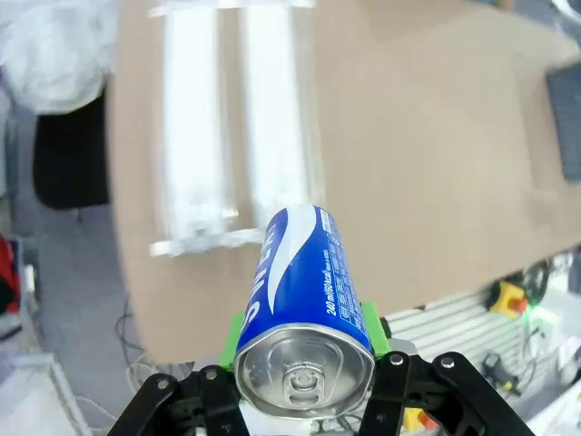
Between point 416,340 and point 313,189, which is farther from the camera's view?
point 416,340

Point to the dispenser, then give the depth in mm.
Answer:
(231, 135), 436 mm

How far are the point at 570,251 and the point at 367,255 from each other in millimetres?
748

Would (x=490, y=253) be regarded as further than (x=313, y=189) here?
Yes

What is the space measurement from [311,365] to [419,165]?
467 mm

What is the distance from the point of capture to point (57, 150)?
0.80 meters

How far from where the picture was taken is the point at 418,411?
2.099 feet

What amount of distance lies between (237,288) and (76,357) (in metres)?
1.32

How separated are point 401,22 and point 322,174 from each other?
0.33 meters

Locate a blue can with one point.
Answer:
(305, 300)

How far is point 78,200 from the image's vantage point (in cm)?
84.2

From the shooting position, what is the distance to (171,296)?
0.44 meters

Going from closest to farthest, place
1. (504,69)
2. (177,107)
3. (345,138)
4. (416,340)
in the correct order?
(177,107), (345,138), (504,69), (416,340)

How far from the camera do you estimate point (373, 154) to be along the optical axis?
0.48 m

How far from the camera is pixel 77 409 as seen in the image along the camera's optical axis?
1.21 m

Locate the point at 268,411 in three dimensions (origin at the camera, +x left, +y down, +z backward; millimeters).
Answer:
(11, 68, -115)

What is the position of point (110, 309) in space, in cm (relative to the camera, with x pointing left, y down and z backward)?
(81.4, 32.3, -124.9)

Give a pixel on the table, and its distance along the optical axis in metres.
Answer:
(427, 163), 0.503 metres

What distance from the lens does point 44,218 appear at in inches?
45.87

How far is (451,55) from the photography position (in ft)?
1.64
